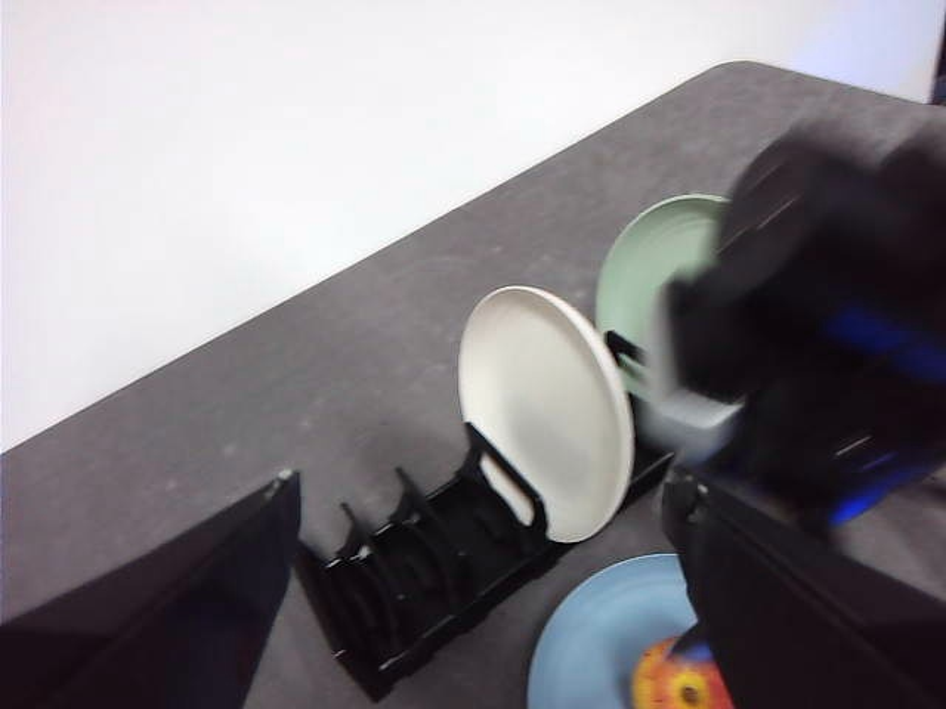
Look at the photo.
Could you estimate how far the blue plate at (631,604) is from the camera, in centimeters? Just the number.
48.6
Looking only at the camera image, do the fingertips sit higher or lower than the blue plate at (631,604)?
higher
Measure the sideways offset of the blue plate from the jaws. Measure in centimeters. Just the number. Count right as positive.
+10.7
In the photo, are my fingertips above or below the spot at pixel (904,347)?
below
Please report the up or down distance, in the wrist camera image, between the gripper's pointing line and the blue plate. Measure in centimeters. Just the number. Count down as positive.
+26.7
